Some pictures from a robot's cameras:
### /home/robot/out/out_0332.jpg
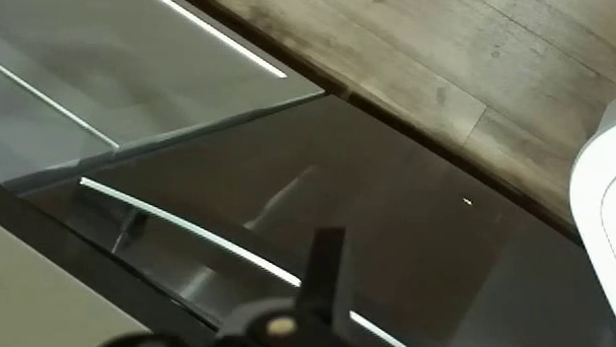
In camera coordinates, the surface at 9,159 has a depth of 0.722 m.
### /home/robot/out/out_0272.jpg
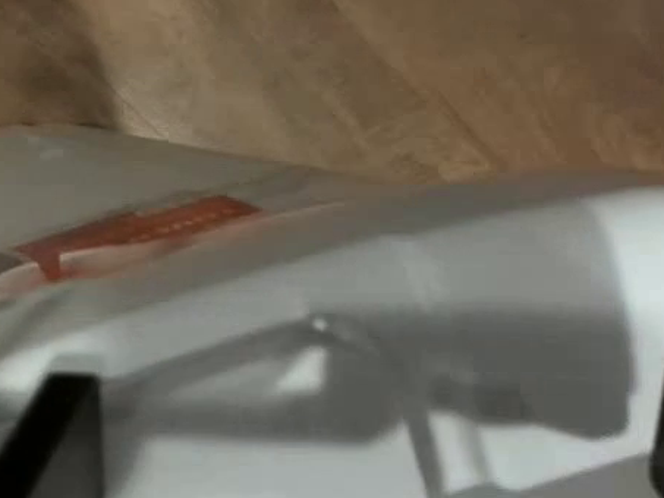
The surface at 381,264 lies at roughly 0.171 m from the camera.
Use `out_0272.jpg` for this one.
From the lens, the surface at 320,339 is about 0.166 m away.
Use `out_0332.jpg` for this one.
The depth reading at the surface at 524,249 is 1.081 m.
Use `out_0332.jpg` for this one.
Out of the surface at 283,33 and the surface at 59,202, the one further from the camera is the surface at 283,33.
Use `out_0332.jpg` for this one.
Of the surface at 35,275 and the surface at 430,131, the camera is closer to the surface at 35,275.
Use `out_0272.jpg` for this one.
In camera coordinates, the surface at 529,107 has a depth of 0.829 m.
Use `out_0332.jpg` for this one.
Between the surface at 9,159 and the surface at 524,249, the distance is 0.702 m.
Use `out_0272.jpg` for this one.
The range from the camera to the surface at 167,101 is 0.717 m.
